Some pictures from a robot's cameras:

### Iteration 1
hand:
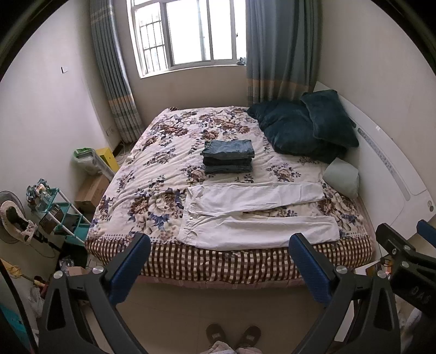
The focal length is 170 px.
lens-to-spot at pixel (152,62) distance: 169.3 cm
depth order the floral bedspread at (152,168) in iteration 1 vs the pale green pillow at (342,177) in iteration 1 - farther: The floral bedspread

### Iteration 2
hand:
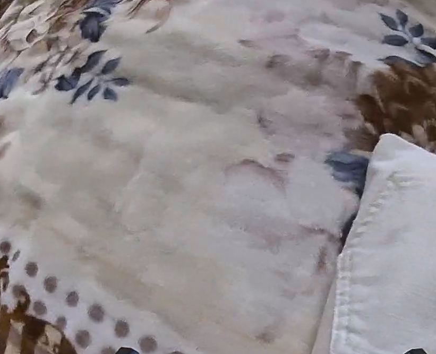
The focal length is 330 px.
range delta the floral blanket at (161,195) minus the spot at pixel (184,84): -3.2 cm

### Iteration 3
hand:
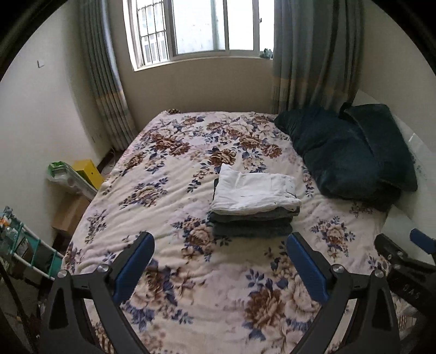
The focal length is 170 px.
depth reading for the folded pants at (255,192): 56.4 cm
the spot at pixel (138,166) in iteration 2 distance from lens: 20.8 cm
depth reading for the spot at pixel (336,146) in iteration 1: 101.4 cm
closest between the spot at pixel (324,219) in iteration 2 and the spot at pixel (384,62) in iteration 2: The spot at pixel (324,219) in iteration 2
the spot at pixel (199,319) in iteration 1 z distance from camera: 90.6 cm
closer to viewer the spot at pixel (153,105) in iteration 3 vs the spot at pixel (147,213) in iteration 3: The spot at pixel (147,213) in iteration 3
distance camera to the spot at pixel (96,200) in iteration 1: 138.1 cm
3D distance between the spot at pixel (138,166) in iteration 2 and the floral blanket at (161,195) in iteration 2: 2.7 cm
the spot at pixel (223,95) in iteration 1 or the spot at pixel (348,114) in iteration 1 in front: The spot at pixel (348,114) in iteration 1
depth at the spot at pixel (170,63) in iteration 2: 24.0 cm
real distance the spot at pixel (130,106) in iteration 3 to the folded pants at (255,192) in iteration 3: 182.2 cm
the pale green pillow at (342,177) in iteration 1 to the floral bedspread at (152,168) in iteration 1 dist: 128.4 cm
